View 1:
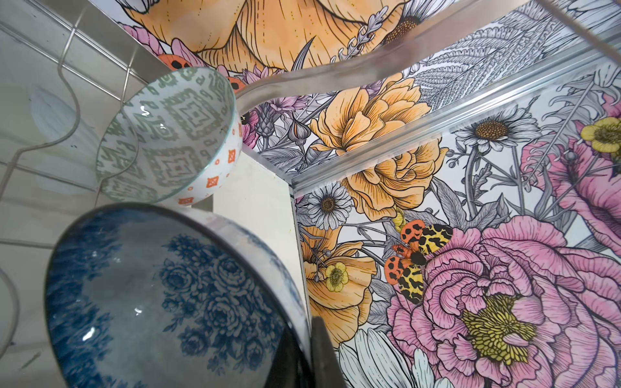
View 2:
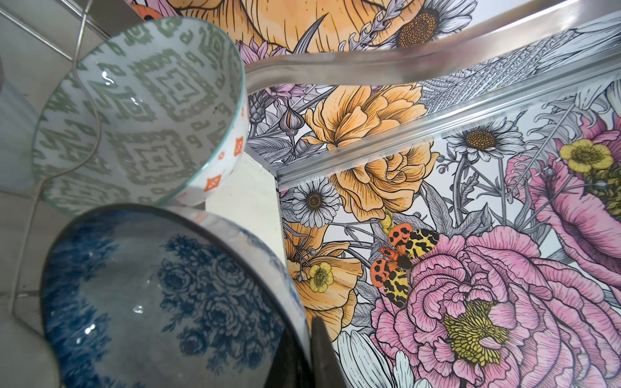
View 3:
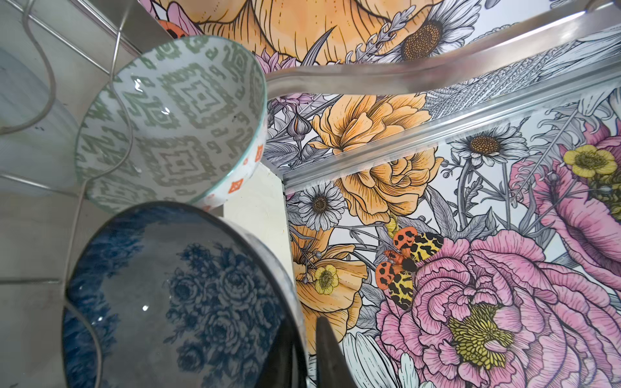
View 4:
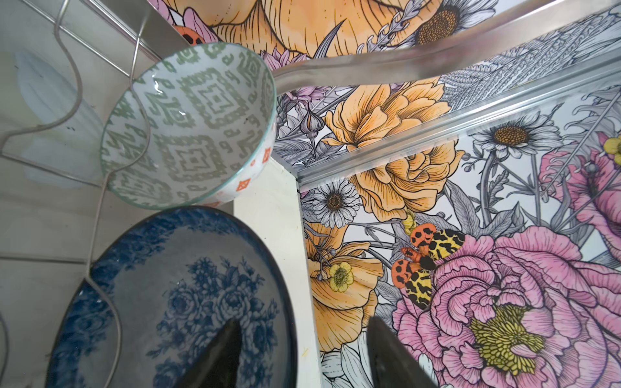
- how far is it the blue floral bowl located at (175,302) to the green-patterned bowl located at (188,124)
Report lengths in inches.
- 5.0 inches
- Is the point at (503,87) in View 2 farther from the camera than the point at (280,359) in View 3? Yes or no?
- yes
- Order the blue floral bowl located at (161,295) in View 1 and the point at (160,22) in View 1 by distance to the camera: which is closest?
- the blue floral bowl located at (161,295) in View 1
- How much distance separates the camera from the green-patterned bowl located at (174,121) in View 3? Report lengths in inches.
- 6.6 inches
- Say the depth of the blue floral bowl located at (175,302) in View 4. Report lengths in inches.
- 5.4 inches
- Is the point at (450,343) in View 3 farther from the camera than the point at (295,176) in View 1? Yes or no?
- no
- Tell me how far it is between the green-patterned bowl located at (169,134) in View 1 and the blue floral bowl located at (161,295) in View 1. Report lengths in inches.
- 5.8 inches
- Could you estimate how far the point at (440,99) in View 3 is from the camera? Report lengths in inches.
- 16.2 inches
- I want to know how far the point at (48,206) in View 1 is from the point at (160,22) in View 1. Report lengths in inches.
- 8.6 inches
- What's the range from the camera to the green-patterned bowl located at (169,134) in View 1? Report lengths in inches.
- 8.1 inches
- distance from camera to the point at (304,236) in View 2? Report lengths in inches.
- 20.6 inches
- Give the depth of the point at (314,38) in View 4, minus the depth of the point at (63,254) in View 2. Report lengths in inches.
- 7.5 inches
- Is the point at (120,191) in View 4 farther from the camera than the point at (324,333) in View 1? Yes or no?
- yes
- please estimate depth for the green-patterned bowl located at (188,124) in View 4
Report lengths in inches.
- 7.0 inches
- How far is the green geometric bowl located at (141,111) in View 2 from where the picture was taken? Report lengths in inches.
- 5.9 inches
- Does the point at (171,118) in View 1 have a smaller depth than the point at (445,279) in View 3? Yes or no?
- yes
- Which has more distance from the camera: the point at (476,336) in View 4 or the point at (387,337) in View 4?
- the point at (476,336) in View 4
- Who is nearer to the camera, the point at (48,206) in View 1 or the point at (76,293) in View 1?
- the point at (76,293) in View 1
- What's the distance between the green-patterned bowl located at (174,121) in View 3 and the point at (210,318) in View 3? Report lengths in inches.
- 5.4 inches
